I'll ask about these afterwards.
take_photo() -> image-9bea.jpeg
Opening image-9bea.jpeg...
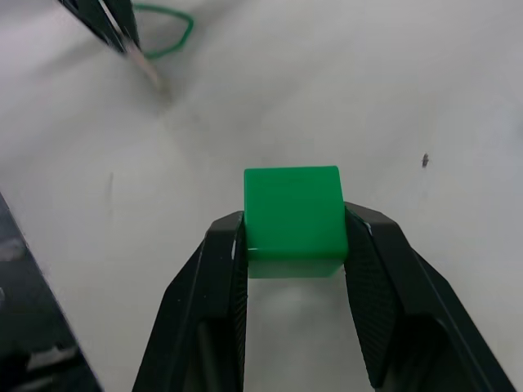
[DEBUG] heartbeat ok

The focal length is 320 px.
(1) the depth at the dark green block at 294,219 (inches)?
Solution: About 3.4 inches.
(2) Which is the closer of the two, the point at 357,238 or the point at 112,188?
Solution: The point at 357,238.
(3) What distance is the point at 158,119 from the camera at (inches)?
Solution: About 6.9 inches.
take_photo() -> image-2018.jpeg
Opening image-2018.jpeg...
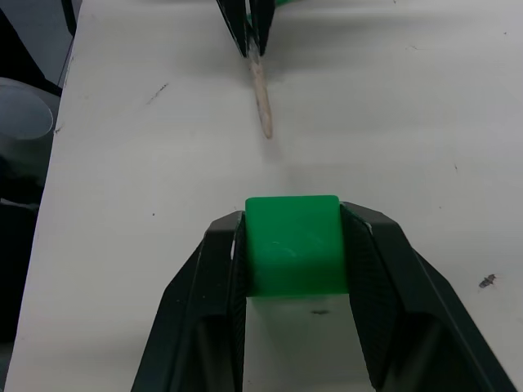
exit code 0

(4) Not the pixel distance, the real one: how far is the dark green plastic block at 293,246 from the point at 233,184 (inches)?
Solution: About 2.0 inches.
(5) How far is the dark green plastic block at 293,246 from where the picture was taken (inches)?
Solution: About 3.4 inches.
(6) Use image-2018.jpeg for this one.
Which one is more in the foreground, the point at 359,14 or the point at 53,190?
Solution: The point at 53,190.
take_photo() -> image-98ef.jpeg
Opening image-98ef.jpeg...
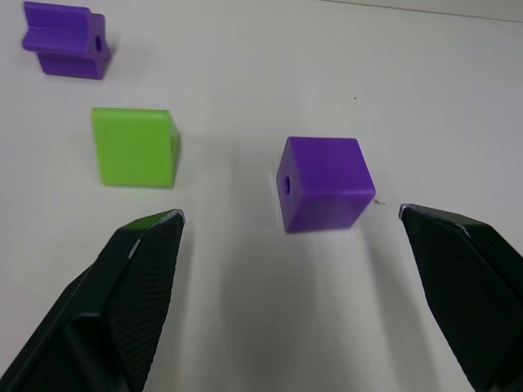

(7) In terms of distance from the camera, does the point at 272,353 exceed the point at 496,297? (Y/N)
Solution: Y.
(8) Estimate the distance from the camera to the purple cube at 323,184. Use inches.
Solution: About 4.5 inches.
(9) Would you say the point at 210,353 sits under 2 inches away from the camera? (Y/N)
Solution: N.
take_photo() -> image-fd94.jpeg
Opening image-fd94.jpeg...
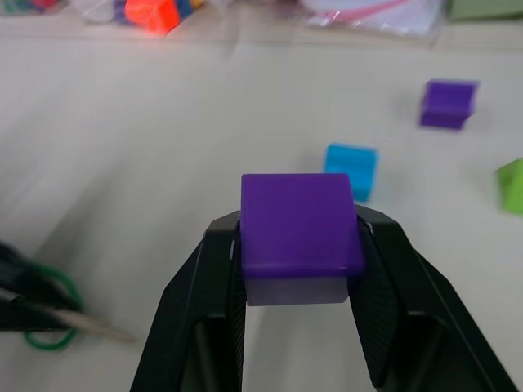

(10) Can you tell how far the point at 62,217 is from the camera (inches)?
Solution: About 8.8 inches.
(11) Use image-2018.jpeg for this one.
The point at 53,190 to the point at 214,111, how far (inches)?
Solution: About 2.9 inches.
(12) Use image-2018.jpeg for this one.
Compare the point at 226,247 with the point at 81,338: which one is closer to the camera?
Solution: The point at 226,247.
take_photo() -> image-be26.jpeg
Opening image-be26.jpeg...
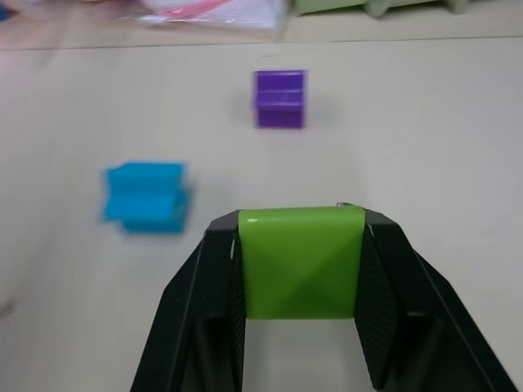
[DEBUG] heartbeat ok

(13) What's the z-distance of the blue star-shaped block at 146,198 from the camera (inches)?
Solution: About 5.6 inches.
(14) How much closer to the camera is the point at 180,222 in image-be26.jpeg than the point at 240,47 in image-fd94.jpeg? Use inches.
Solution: 8.4 inches.
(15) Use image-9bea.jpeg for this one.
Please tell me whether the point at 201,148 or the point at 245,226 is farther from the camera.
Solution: The point at 201,148.
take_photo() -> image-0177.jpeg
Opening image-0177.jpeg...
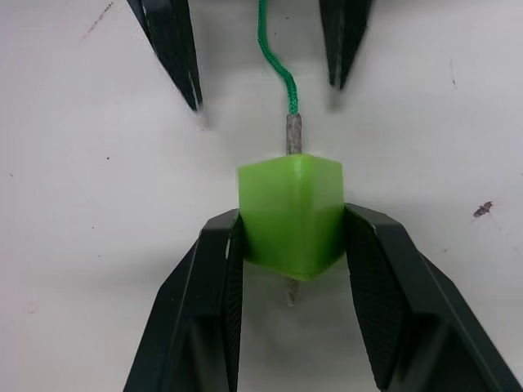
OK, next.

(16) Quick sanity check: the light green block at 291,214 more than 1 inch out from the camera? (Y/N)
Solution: Y.
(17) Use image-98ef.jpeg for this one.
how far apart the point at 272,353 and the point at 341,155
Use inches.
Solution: About 3.0 inches.
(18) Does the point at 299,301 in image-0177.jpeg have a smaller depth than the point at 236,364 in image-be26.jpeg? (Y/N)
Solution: N.
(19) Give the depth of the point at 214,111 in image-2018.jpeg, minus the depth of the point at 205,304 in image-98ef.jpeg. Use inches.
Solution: 1.0 inches.
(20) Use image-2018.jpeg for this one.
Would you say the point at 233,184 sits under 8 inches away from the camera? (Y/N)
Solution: Y.
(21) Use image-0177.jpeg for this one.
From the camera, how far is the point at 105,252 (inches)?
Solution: About 4.1 inches.
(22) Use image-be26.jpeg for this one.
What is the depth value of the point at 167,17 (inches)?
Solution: About 12.8 inches.
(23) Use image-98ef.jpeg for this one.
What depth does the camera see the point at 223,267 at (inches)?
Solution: About 4.9 inches.
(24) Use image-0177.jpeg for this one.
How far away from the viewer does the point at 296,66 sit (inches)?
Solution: About 4.5 inches.
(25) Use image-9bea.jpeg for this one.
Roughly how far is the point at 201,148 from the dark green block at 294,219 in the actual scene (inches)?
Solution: About 3.5 inches.
